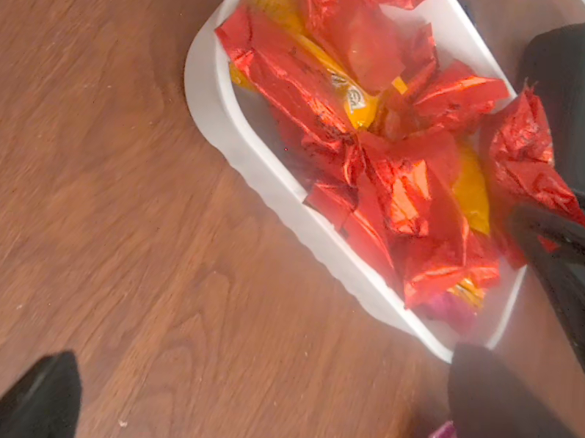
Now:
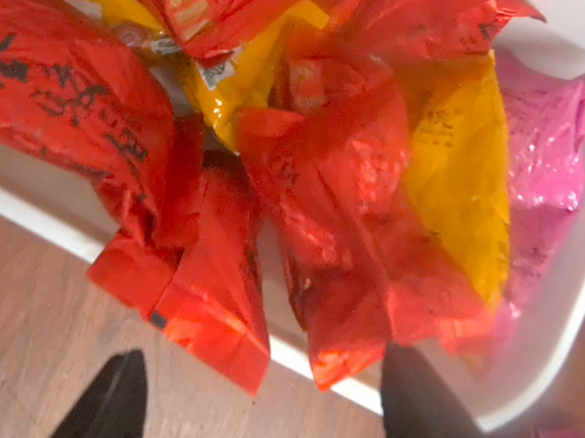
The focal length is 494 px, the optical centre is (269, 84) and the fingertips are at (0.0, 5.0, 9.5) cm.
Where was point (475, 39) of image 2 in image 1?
[473, 123]
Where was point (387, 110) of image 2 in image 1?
[448, 146]
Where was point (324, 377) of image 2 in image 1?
[410, 292]
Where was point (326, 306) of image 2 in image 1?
[410, 253]
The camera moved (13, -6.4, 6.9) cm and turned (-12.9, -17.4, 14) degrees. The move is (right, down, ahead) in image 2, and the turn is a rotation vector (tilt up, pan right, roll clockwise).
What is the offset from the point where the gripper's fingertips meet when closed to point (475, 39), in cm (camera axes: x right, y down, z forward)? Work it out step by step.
Match in image 1: (473, 123)
Lens distortion: small
Without the rotation = (473, 123) rotated by (12.9, 17.4, -14) degrees = (677, -76)
Shift in x = 677 - 475 = 202 px
Pixels from centre = 677 - 269 = 408 px
Depth = (focal length · move right - pixels from centre · move ahead) / shift = (494 · 13 - 408 · 6.9) / 202 = (6422 - 2815.2) / 202 = 3606.8 / 202 = 17.9 cm
Right of the camera = (x - centre x) · depth / focal length = (475 - 269) · 17.9 / 494 = 7.5 cm
Down from the camera = (y - centre y) · depth / focal length = (39 - 84) · 17.9 / 494 = -1.6 cm
From the fingertips = (right, down, depth) - fingertips = (7.5, -1.6, 17.9) - (0.0, 5.0, 9.5) = (7.5, -6.6, 8.4) cm
Between the fingers? no
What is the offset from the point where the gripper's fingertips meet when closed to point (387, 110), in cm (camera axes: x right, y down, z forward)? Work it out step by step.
Match in image 1: (448, 146)
Lens distortion: small
Without the rotation = (448, 146) rotated by (12.9, 17.4, -14) degrees = (644, -39)
Shift in x = 644 - 387 = 257 px
Pixels from centre = 644 - 269 = 375 px
Depth = (focal length · move right - pixels from centre · move ahead) / shift = (494 · 13 - 375 · 6.9) / 257 = (6422 - 2587.5) / 257 = 3834.5 / 257 = 14.9 cm
Right of the camera = (x - centre x) · depth / focal length = (387 - 269) · 14.9 / 494 = 3.6 cm
Down from the camera = (y - centre y) · depth / focal length = (110 - 84) · 14.9 / 494 = 0.8 cm
From the fingertips = (right, down, depth) - fingertips = (3.6, 0.8, 14.9) - (0.0, 5.0, 9.5) = (3.6, -4.2, 5.4) cm
Between the fingers? no
